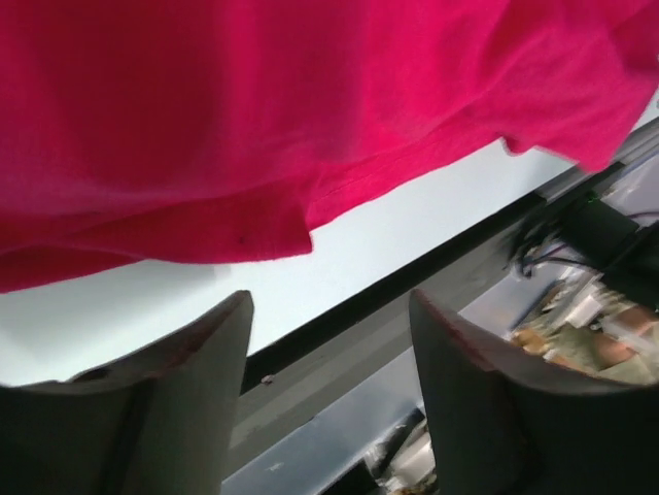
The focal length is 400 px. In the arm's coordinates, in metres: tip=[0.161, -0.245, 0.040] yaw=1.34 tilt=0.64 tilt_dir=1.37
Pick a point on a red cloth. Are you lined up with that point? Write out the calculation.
Red cloth: pixel (193, 131)
Spot straight below the gripper: (277, 238)
Offset right in the image: about -0.027 m
Offset up in the image: about 0.074 m
Image right, in the arm's axes = (cos(yaw), sin(yaw)) = (cos(1.34), sin(1.34)) = (0.229, 0.973)
Image up, in the arm's axes = (-sin(yaw), cos(yaw)) = (-0.973, 0.229)
Move = offset right * image right + offset up * image up = -0.027 * (0.229, 0.973) + 0.074 * (-0.973, 0.229) = (-0.078, -0.009) m
Goal = tip + move = (0.161, -0.245) + (-0.078, -0.009) = (0.083, -0.254) m
Distance to move = sqrt((-0.078)^2 + (-0.009)^2) = 0.079 m
Lined up (within 0.02 m)? 0.079 >= 0.02, so no
